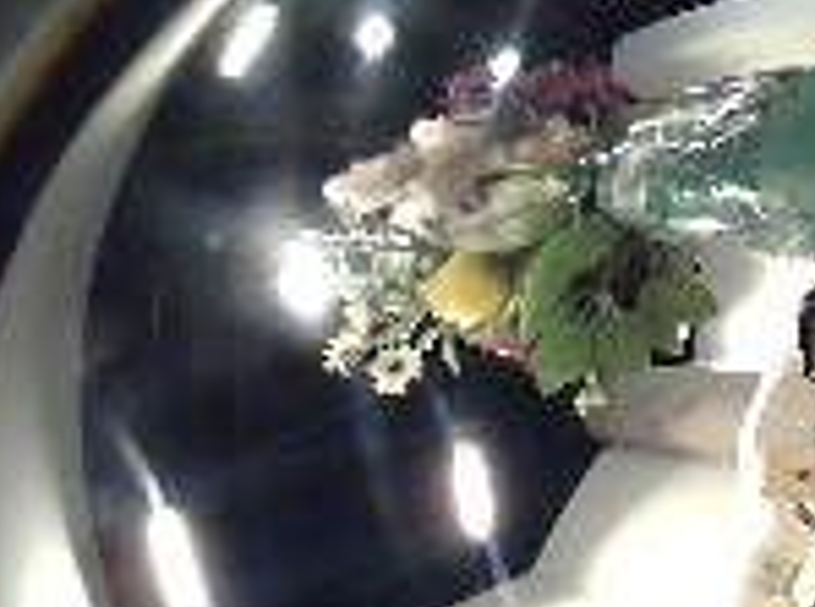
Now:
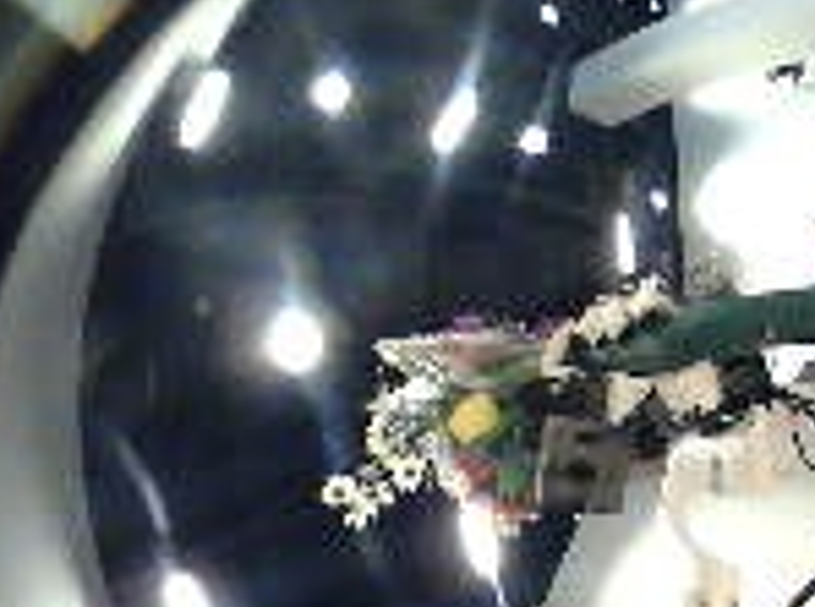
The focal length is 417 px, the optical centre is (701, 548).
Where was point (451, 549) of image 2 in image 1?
[442, 503]
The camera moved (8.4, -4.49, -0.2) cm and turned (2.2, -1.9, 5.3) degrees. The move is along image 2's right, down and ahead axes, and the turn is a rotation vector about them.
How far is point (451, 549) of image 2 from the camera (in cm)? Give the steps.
Same point in image 1: (442, 503)
Lens distortion: too large to triangulate
Depth by eye ≈ 276.6 cm
